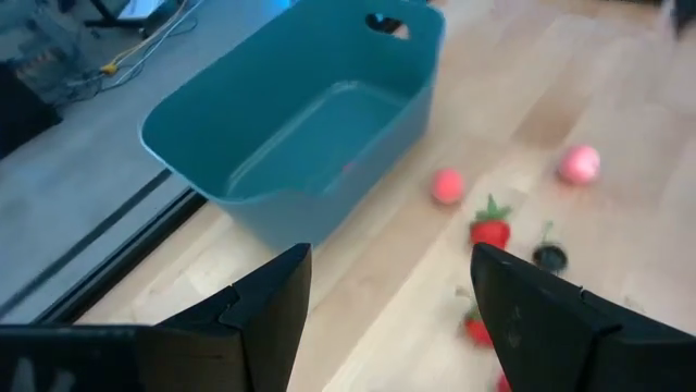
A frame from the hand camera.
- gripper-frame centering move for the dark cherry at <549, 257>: Right by 14.8 centimetres / down by 8.3 centimetres
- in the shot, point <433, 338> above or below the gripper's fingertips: Below
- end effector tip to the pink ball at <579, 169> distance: 28.9 centimetres
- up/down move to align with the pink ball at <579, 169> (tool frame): Down by 2.7 centimetres
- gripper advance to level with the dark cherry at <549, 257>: 15.0 centimetres
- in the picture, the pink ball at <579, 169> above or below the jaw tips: Above
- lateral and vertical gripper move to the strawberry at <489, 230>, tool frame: Right by 10.6 centimetres / down by 6.9 centimetres
